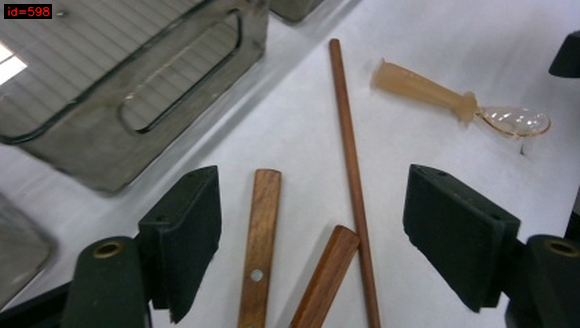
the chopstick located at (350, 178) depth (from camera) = 7.5 inches
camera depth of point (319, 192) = 7.4 inches
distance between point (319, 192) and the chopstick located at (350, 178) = 0.9 inches
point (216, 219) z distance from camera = 3.8 inches
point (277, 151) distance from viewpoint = 7.7 inches
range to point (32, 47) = 7.8 inches
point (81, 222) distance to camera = 6.4 inches
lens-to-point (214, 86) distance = 7.3 inches
